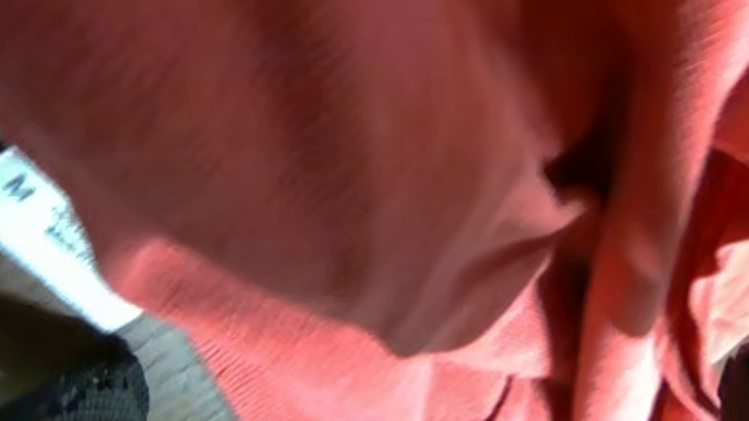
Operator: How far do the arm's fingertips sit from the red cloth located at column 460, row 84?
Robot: 0.050 metres
